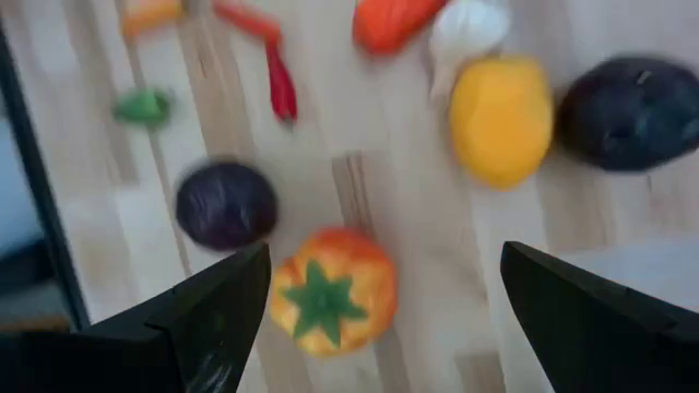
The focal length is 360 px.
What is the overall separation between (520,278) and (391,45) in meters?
0.161

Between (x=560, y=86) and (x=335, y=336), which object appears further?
(x=560, y=86)

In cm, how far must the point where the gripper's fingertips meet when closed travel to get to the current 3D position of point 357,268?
9.1

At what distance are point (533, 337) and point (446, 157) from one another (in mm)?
157

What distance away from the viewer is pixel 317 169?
0.249 meters

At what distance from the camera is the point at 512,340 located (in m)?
0.240

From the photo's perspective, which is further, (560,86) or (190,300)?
(560,86)

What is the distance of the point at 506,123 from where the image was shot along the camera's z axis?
7.21 inches

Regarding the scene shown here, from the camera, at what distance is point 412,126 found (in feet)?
0.773

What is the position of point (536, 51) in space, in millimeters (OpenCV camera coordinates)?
(114, -90, 220)

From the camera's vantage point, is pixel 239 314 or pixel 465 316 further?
pixel 465 316

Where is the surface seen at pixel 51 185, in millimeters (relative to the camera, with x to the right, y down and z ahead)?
(-243, -10, 285)

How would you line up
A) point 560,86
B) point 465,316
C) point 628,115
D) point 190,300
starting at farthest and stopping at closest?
1. point 465,316
2. point 560,86
3. point 628,115
4. point 190,300

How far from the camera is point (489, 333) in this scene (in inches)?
9.50

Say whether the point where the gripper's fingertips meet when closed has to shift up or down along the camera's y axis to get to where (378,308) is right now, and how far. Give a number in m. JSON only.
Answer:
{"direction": "down", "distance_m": 0.043}

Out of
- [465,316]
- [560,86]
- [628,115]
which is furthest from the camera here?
[465,316]

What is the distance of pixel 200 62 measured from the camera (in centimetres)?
25.4

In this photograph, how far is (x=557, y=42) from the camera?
0.217 m

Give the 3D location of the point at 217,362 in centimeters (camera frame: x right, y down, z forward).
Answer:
(-2.8, 3.5, 7.4)

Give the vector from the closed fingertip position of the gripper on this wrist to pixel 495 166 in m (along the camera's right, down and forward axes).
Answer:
(0.066, -0.035, 0.083)

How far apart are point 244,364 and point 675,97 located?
0.213 m

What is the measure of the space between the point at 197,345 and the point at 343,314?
135 millimetres

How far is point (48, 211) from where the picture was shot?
0.942 feet

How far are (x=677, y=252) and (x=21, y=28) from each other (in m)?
0.489

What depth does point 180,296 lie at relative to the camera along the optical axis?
0.230 ft

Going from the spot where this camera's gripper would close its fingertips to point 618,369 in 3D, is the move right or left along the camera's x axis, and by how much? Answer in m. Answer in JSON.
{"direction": "right", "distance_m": 0.039}

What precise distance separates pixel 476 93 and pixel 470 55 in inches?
1.09
